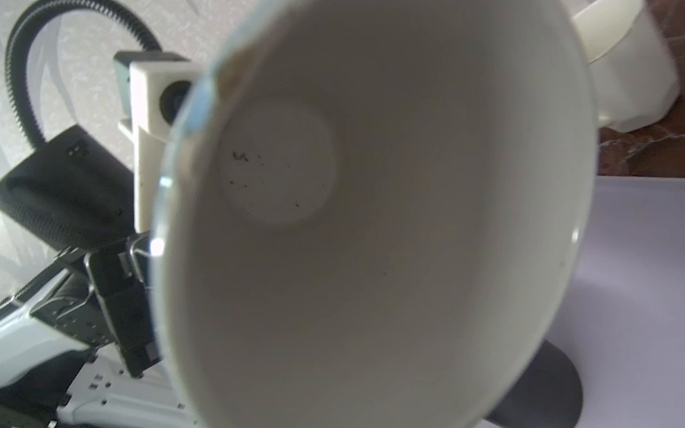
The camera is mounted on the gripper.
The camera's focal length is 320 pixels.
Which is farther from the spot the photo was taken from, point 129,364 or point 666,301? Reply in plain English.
Of the pair point 129,364 and point 666,301, the one farther out is point 666,301.
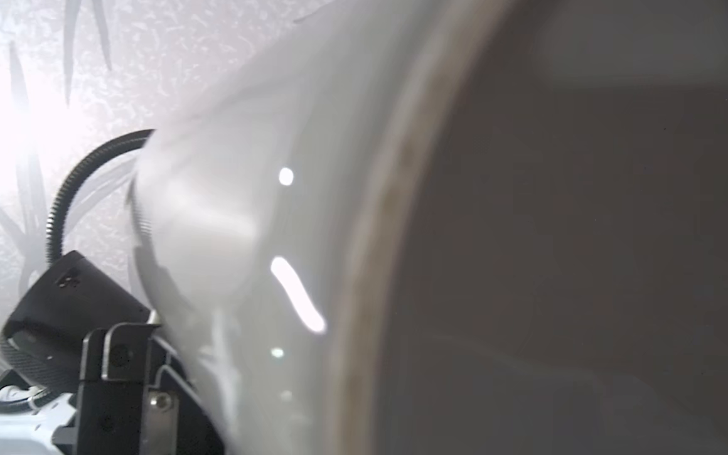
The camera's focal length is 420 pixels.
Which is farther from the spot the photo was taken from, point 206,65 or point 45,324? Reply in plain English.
Of the pair point 206,65 and point 45,324, the one farther out is point 206,65.
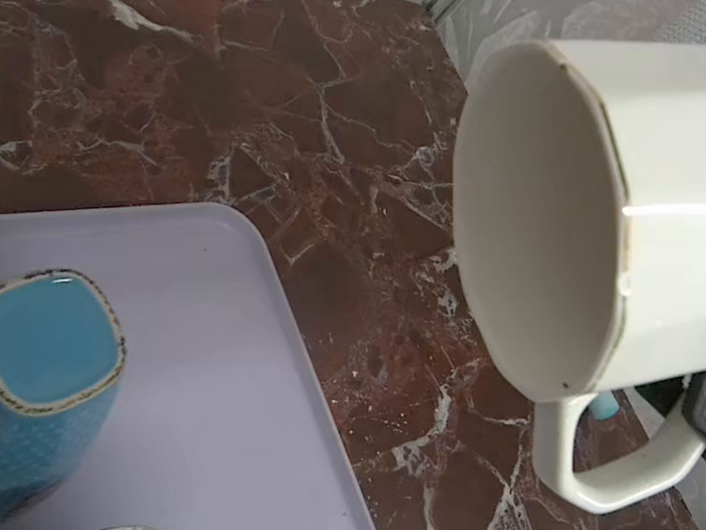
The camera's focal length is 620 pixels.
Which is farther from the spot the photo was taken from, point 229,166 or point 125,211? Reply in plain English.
Of the pair point 229,166 and point 125,211, the one farther out is point 229,166.
